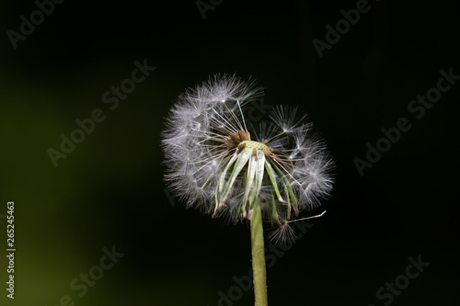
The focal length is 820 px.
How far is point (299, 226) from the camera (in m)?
0.25
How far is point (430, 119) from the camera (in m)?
0.26
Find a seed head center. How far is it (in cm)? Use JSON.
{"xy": [254, 144], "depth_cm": 19.9}
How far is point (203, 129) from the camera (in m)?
0.21
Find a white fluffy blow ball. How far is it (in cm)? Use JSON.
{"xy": [242, 155], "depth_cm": 19.6}
